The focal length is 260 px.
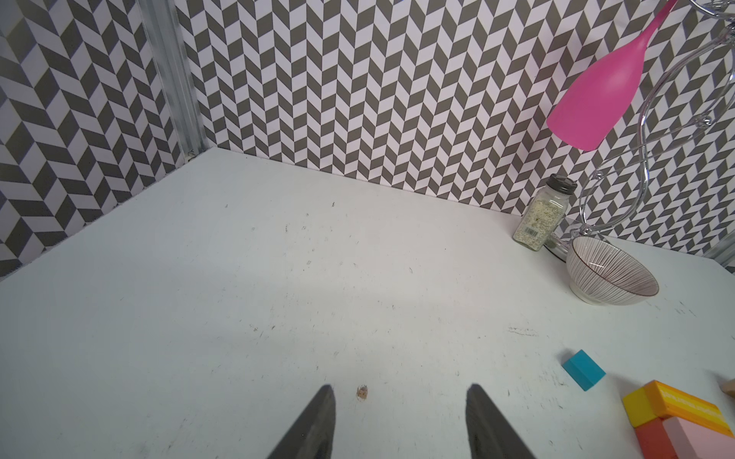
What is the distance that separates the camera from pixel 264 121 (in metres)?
0.468

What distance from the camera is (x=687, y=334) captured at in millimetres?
387

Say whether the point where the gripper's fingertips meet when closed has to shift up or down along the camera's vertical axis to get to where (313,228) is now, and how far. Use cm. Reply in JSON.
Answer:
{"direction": "up", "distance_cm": 8.1}

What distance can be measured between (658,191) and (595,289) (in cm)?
38.3

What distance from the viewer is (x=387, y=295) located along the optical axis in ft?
1.014

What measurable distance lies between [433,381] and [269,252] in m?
0.233

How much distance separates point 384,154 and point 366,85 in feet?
0.371

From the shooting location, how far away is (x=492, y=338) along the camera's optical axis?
0.298 metres

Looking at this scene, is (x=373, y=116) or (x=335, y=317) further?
(x=373, y=116)

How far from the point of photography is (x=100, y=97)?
336mm

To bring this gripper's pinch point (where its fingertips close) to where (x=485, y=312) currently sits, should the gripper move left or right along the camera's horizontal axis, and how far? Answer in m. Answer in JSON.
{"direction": "right", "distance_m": 0.111}

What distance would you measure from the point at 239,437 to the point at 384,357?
126mm

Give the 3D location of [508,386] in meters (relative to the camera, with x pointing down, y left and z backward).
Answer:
(0.126, -0.111, -0.259)

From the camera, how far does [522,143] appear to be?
489 mm

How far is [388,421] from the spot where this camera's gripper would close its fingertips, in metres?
0.142

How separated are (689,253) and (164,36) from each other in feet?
3.738

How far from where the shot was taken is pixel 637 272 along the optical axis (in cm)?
38.2

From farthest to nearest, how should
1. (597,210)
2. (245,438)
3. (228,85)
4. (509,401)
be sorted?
(597,210)
(228,85)
(509,401)
(245,438)

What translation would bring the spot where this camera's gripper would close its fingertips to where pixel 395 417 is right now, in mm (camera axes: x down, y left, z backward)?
(79, 2, -121)

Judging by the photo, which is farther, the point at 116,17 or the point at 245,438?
the point at 116,17

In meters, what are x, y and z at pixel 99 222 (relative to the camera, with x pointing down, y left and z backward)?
(-0.032, 0.341, -0.294)

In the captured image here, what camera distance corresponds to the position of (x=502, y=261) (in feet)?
1.352

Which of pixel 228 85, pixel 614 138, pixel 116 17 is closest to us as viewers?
pixel 116 17

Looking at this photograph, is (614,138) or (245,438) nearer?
(245,438)

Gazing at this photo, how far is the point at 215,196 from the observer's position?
37.1 cm

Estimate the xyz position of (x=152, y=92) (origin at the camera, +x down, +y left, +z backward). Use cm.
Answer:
(-23.4, 38.5, -40.4)

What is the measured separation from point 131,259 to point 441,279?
13.80 inches
